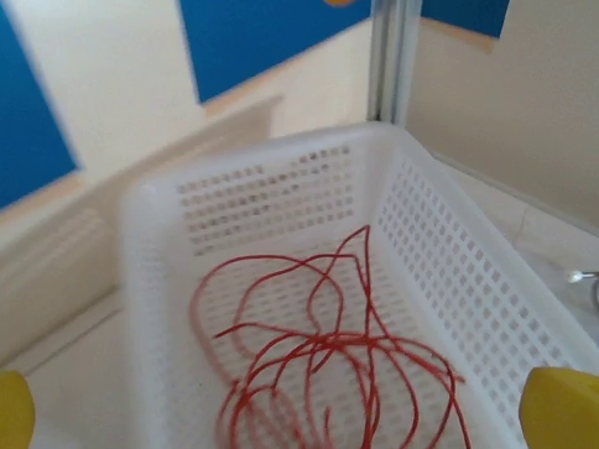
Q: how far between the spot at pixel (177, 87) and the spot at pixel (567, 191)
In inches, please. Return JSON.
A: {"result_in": 17.2}
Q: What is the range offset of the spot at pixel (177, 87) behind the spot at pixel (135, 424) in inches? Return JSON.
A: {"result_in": 6.0}
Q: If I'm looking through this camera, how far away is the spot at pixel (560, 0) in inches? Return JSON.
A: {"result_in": 18.1}
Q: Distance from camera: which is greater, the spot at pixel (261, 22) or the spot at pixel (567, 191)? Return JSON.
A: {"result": "spot at pixel (567, 191)"}
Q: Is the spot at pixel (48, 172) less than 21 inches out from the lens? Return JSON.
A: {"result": true}
